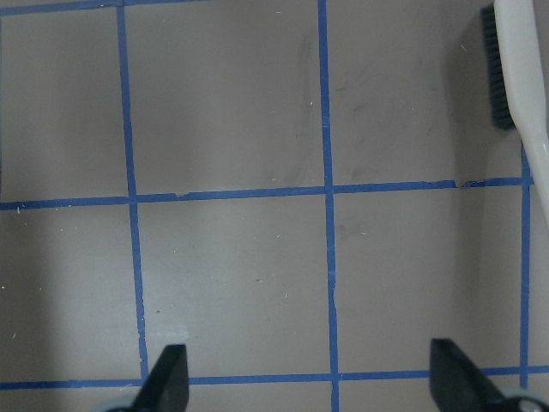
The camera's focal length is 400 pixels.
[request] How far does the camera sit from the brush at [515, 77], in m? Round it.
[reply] 0.42 metres.
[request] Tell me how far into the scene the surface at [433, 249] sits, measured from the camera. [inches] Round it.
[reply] 19 inches.
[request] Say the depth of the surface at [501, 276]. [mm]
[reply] 490 millimetres.
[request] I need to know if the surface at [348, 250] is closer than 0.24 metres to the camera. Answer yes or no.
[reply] No.
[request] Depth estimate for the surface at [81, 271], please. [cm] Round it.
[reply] 51 centimetres.
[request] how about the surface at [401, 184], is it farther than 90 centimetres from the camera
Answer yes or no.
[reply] No.
